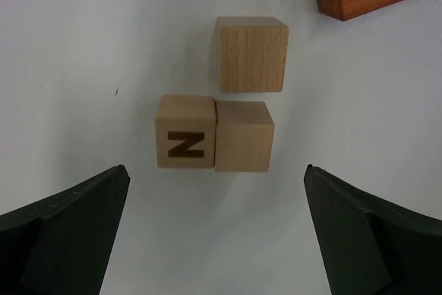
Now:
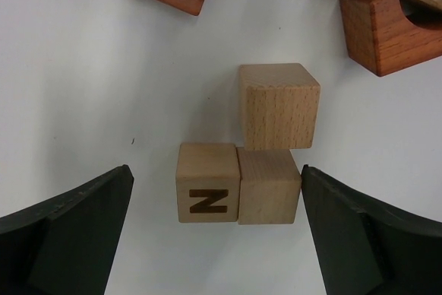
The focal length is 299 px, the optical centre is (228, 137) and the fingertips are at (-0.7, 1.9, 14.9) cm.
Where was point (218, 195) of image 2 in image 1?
[195, 138]
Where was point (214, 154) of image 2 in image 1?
[193, 103]
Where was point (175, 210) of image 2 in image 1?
[154, 156]
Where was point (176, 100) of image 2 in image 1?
[158, 51]
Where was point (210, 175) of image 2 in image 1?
[188, 118]
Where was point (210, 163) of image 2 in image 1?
[188, 109]
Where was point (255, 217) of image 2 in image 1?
[231, 163]
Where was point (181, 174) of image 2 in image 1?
[160, 115]
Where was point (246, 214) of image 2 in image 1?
[222, 159]
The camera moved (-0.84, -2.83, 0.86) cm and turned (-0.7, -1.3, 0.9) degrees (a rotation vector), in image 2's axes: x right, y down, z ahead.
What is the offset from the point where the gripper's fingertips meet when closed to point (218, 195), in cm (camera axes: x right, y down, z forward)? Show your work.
Match in image 1: (195, 138)
Lens distortion: small
With the camera's turn undone = (195, 138) rotated by (0.7, 1.3, -0.9) degrees = (202, 135)
Shift in y = 135 − 195 = -60 px
Pixels from centre = 135 − 137 = -2 px
Depth = (focal length × move down − pixels from centre × move ahead) / shift = (299 × (-2.83) − (-2) × 0.86) / (-60) = (-846.17 − (-1.72)) / (-60) = -844.45 / (-60) = 14.1 cm
Right of the camera = (x − centre x) × depth / focal length = (218 − 228) × 14.1 / 299 = -0.5 cm
Down from the camera = (y − centre y) × depth / focal length = (195 − 137) × 14.1 / 299 = 2.7 cm
Offset = (right, down, depth) − fingertips = (-0.5, 2.7, 14.1) − (-0.7, 1.9, 14.9) = (0.2, 0.8, -0.8) cm
Is that point where the fingertips would close? yes
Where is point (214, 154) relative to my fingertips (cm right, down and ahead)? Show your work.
Match in image 1: (193, 103)
Lens distortion: small
With the camera's turn undone = (193, 103) rotated by (0.7, 1.3, -0.9) degrees = (199, 100)
Shift in y = 100 − 154 = -54 px
Pixels from centre = 100 − 137 = -37 px
Depth = (focal length × move down − pixels from centre × move ahead) / shift = (299 × (-2.83) − (-37) × 0.86) / (-54) = (-846.17 − (-31.82)) / (-54) = -814.35 / (-54) = 15.1 cm
Right of the camera = (x − centre x) × depth / focal length = (214 − 228) × 15.1 / 299 = -0.7 cm
Down from the camera = (y − centre y) × depth / focal length = (154 − 137) × 15.1 / 299 = 0.9 cm
Offset = (right, down, depth) − fingertips = (-0.7, 0.9, 15.1) − (-0.7, 1.9, 14.9) = (0.0, -1.0, 0.2) cm
Is that point where the fingertips would close? maybe
